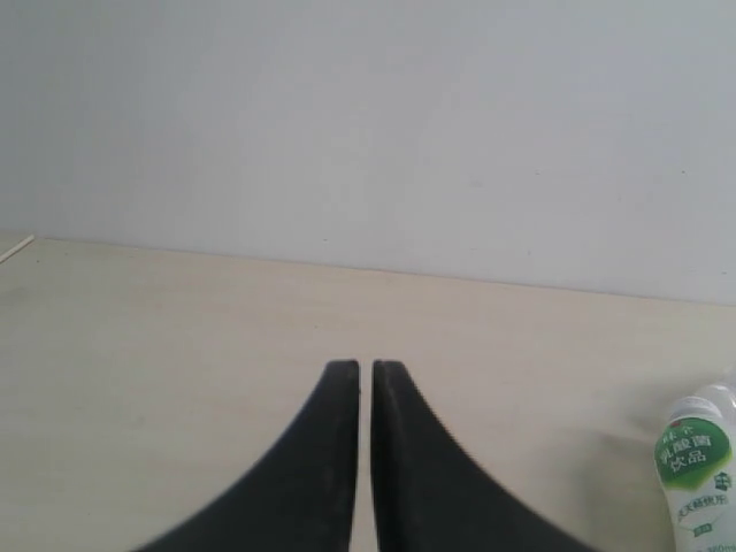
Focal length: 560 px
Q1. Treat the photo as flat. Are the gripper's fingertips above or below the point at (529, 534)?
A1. Above.

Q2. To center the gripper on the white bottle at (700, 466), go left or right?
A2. Right.

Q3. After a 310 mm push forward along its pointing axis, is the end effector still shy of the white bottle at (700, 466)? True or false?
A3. False.

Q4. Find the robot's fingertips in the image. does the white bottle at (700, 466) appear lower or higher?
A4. Lower.

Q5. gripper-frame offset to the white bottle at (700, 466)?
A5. 210 mm to the right, 182 mm down and 190 mm forward.

